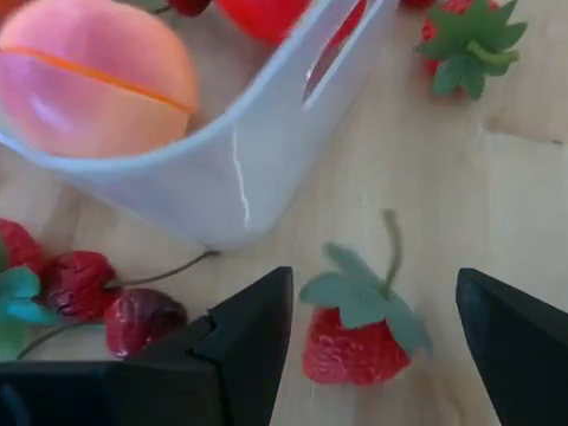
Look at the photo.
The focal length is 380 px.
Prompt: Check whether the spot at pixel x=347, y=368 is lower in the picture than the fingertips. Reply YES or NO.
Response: YES

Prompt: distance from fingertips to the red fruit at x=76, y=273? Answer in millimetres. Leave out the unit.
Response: 86

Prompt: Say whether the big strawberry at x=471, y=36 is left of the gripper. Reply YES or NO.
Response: NO

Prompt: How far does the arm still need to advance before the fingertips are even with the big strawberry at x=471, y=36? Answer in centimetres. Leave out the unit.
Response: 5.5

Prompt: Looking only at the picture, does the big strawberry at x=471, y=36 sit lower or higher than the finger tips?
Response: higher

